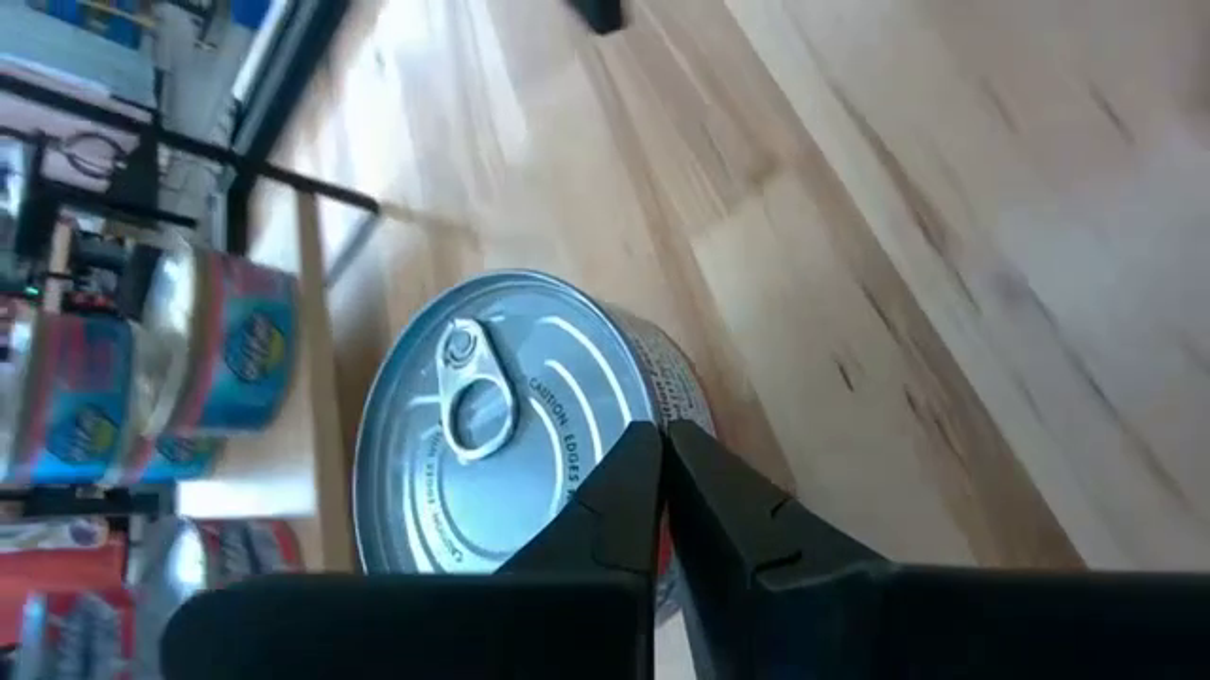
If a pointer landed on the tuna can at (69, 425) when it was meant for the silver pull-tab lid at (467, 367), which direction would correct it, right or left?
=> right
Assuming the tuna can at (69, 425) and the silver pull-tab lid at (467, 367) were identical in real size, which would cover fewer pixels, the silver pull-tab lid at (467, 367) or the tuna can at (69, 425)?
=> the tuna can
A curtain drawn sideways across the camera's view hides the tuna can at (69, 425) sooner than the silver pull-tab lid at (467, 367). Was it drawn from the left or right?
=> left
